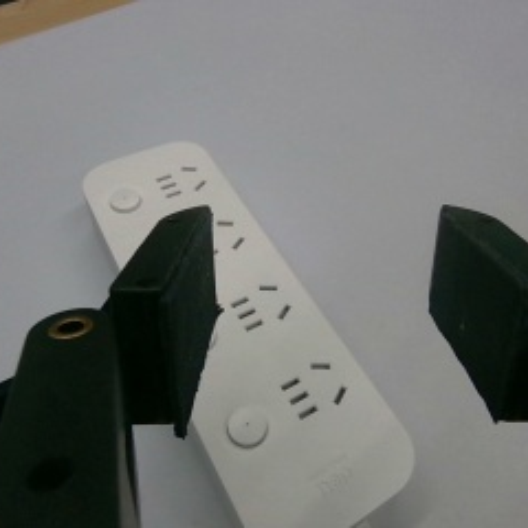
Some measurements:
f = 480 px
The width of the round button at (249, 425) is 1.4 cm.
